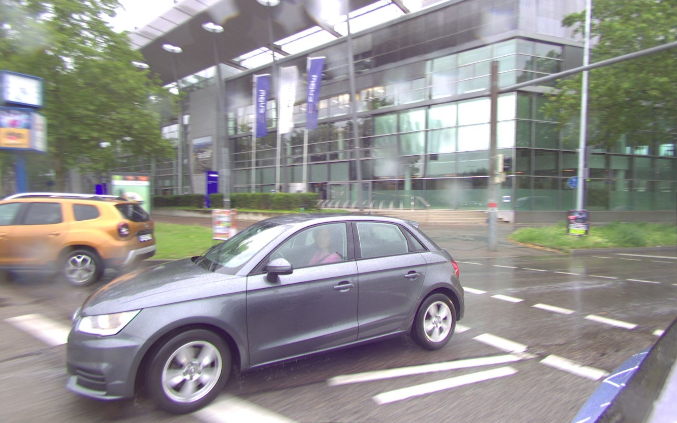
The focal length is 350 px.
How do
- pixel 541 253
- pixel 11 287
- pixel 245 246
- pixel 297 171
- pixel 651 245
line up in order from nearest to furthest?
pixel 245 246
pixel 11 287
pixel 541 253
pixel 651 245
pixel 297 171

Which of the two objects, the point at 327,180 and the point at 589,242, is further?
the point at 327,180

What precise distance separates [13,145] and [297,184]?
26.2 meters

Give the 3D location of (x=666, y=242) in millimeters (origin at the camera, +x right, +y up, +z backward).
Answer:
(12766, -1286, -13436)

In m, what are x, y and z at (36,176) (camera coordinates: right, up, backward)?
(-44.33, 4.44, -52.18)

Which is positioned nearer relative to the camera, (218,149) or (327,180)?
(327,180)

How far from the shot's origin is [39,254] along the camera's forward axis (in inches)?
249

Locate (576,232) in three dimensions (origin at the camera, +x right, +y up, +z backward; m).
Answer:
(9.19, -0.92, -13.26)

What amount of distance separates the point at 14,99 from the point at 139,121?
1053 centimetres

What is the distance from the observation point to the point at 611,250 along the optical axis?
12251 millimetres

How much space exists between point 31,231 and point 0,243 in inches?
21.6

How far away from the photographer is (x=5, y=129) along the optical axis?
11384 mm

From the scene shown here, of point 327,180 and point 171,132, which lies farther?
point 171,132

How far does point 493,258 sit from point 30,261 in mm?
12136

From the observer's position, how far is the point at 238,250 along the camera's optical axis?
4196 mm

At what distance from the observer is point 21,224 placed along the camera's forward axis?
252 inches

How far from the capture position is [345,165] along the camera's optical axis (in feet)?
113

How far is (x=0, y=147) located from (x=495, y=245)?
54.4 feet

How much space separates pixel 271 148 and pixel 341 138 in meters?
10.3

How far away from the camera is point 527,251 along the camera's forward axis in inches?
465

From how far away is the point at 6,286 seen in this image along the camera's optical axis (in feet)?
20.2

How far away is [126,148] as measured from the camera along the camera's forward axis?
27533 millimetres

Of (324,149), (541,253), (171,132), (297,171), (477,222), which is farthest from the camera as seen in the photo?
(171,132)
